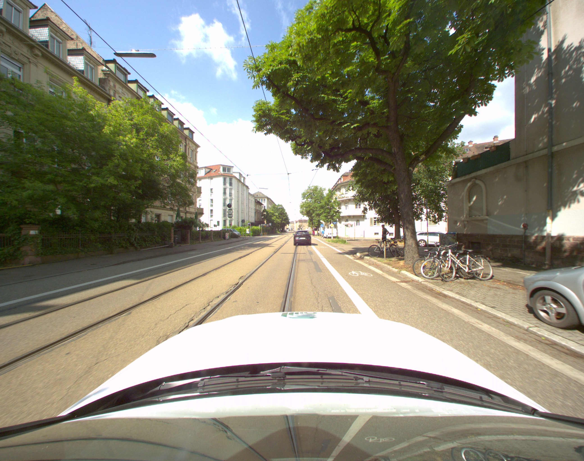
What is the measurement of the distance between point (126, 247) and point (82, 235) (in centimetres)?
303

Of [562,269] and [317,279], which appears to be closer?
[562,269]

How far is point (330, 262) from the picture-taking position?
34.3 feet

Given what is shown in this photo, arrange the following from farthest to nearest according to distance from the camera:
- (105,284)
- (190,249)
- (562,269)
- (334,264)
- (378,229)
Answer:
(378,229) > (190,249) > (334,264) > (105,284) > (562,269)

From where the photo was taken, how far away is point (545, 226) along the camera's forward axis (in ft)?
25.1

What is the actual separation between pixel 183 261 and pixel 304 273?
687cm

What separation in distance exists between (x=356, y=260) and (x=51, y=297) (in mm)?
10904

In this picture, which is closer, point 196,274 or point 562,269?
point 562,269

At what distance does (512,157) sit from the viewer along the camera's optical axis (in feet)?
29.3

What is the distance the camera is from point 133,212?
1481 cm

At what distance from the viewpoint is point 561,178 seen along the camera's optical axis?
725 cm

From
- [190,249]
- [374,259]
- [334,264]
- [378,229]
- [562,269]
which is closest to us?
[562,269]

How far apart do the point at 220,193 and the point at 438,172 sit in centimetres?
4798

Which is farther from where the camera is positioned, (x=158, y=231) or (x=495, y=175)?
(x=158, y=231)

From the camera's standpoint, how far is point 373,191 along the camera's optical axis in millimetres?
13255

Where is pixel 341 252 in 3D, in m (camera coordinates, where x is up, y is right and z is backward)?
(-1.65, 3.15, -15.34)

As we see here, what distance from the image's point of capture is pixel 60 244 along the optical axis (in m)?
10.5

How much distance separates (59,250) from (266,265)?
1000 centimetres

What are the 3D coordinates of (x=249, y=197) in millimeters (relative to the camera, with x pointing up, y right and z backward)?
(10464, -15930, -74018)

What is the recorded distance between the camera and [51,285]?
624cm

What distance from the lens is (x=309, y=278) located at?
273 inches

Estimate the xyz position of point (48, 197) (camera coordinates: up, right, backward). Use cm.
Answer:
(147, -1180, -1042)

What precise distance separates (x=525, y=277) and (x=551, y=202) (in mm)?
6191
